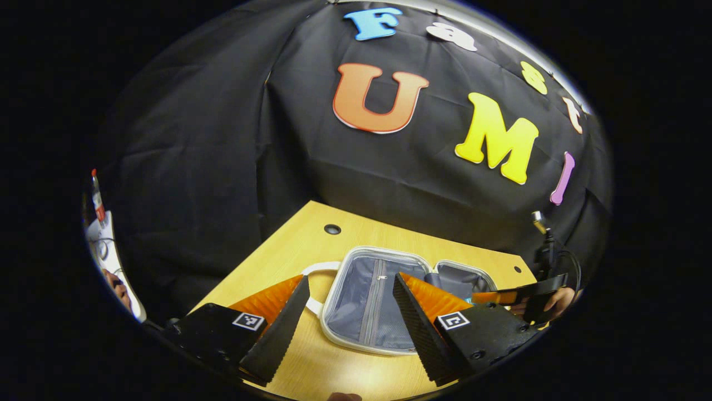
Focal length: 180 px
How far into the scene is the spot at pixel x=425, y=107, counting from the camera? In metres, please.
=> 0.448 metres
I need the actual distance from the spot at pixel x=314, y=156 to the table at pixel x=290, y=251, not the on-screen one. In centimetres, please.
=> 36.5 centimetres
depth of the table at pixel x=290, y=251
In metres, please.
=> 0.378 metres
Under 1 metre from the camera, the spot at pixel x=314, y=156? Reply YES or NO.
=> YES
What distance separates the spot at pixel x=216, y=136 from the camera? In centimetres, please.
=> 37.7 centimetres
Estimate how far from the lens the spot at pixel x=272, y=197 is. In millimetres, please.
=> 654 millimetres
